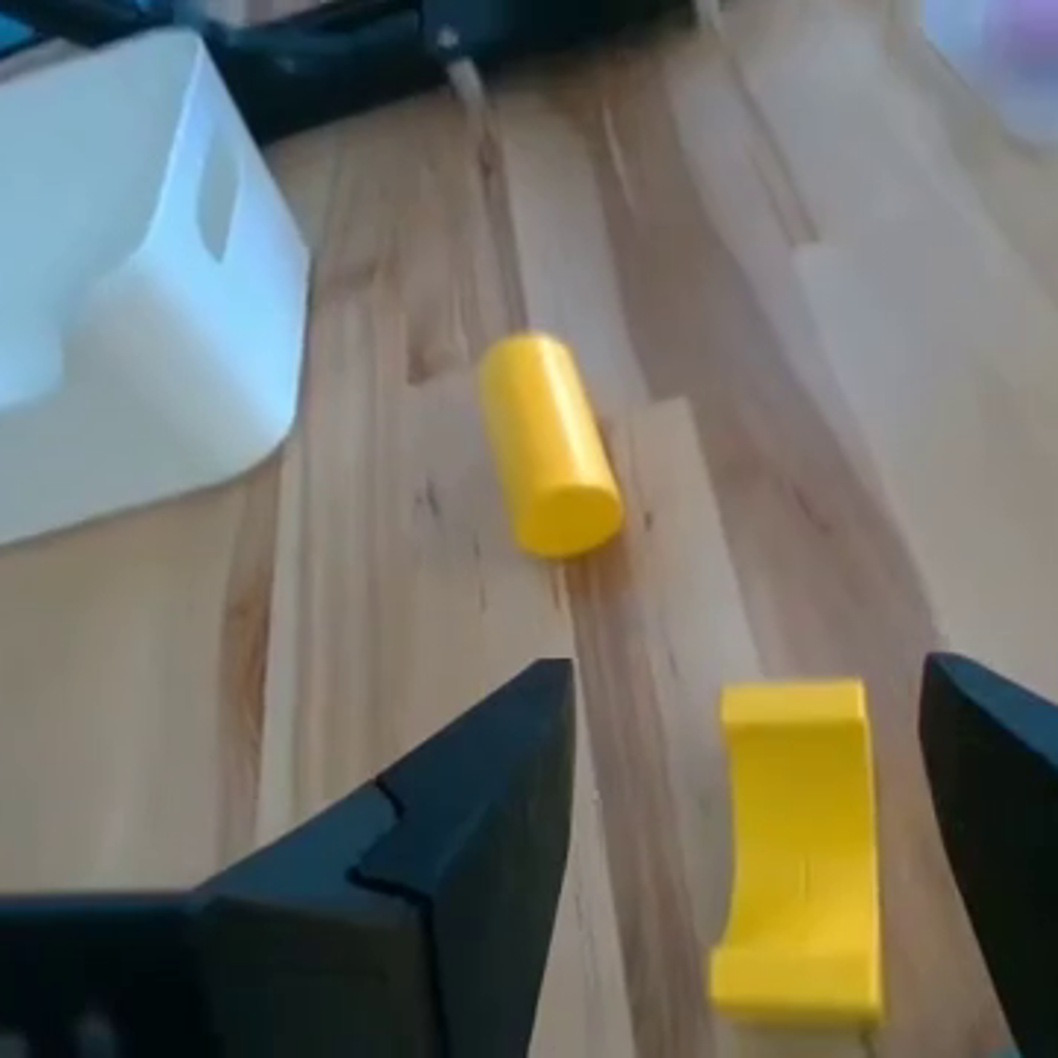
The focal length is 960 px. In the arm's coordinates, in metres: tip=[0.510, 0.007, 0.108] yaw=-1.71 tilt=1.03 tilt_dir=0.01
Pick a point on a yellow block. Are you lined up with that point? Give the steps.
Yellow block: pixel (797, 971)
Spot straight below the gripper: (836, 912)
Error right in the picture ~ -0.008 m
Error up in the picture ~ -0.011 m
Picture right, in the arm's axes = (cos(yaw), sin(yaw)) = (cos(-1.71), sin(-1.71)) = (-0.139, -0.990)
Picture up, in the arm's axes = (-sin(yaw), cos(yaw)) = (0.990, -0.139)
Move = error right * picture right + error up * picture up = -0.008 * (-0.139, -0.990) + (-0.011) * (0.990, -0.139) = (-0.010, 0.009) m
New position = tip + move = (0.510, 0.007) + (-0.010, 0.009) = (0.500, 0.016) m
Length of the move = sqrt((-0.010)**2 + 0.009**2) = 0.013 m
Lined up (within 0.02 m)? 0.013 < 0.02, so yes
